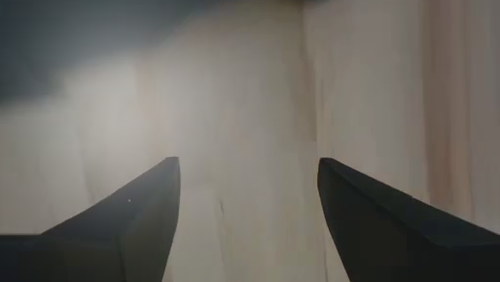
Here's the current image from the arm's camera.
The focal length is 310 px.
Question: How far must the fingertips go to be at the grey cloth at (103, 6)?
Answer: Around 18.3cm to the grey cloth at (103, 6).

